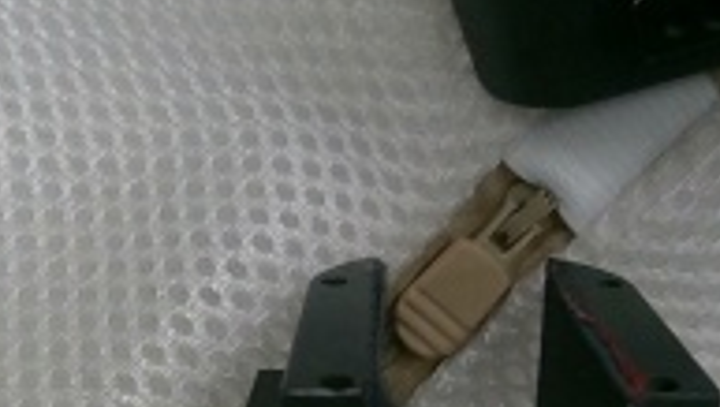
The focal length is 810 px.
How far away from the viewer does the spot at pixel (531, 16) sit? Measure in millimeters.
121
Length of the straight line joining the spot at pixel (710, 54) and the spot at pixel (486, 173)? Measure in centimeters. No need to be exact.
4
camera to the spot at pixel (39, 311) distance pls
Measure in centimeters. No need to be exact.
12
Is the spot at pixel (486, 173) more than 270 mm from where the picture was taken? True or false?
False
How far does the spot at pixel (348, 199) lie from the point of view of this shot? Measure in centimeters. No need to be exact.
14
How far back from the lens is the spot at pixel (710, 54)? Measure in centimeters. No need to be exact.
12
